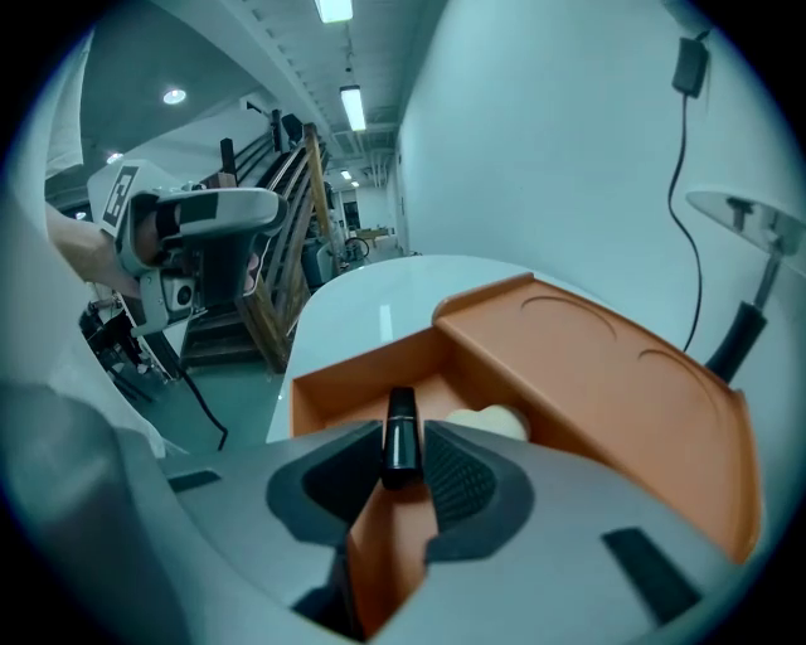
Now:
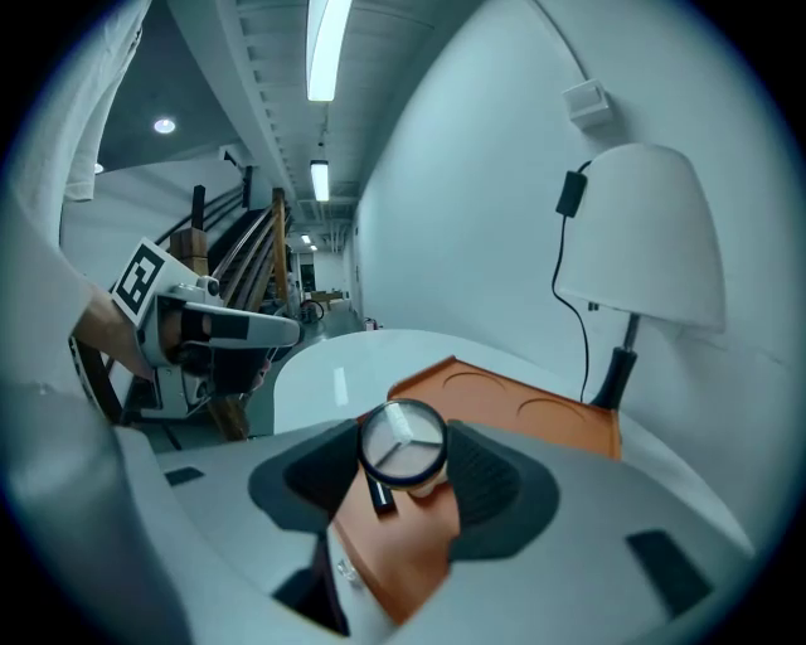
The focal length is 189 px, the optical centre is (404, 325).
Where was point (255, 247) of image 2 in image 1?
[290, 186]
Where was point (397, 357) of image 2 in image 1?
[446, 282]
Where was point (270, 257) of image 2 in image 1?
[308, 196]
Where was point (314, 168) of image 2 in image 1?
[344, 95]
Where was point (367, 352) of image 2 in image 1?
[410, 276]
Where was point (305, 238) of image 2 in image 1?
[345, 174]
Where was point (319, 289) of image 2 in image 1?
[364, 226]
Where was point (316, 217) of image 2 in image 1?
[355, 149]
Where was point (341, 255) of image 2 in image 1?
[385, 189]
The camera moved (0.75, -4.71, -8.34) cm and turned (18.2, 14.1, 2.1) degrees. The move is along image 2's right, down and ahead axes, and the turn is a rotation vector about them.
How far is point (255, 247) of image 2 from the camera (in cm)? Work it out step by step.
Same point in image 1: (290, 186)
Lens distortion: too large to triangulate
Depth ≈ 145.9 cm
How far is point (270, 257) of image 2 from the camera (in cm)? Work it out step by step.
Same point in image 1: (308, 196)
Lens distortion: too large to triangulate
Depth ≈ 210.5 cm
